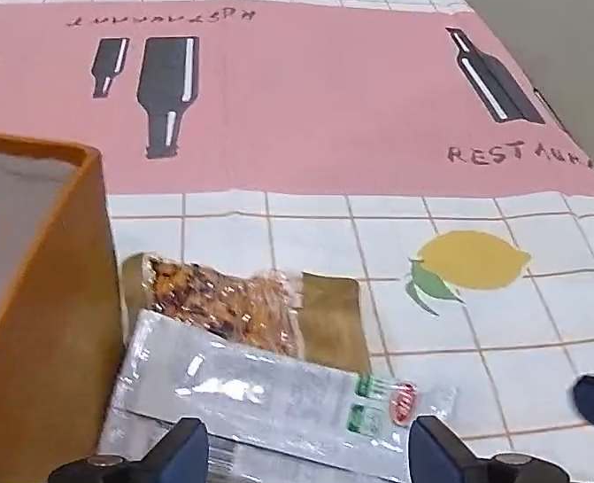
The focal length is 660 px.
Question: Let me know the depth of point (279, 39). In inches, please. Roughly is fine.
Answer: The depth is 21 in.

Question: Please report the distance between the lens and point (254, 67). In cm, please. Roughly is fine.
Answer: 49 cm from the camera.

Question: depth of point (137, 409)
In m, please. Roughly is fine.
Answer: It's 0.25 m away.

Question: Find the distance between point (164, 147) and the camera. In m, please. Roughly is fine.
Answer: The depth is 0.41 m.

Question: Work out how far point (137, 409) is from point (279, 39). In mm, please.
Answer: Estimated: 374 mm.

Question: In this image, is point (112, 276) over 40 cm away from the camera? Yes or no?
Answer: no

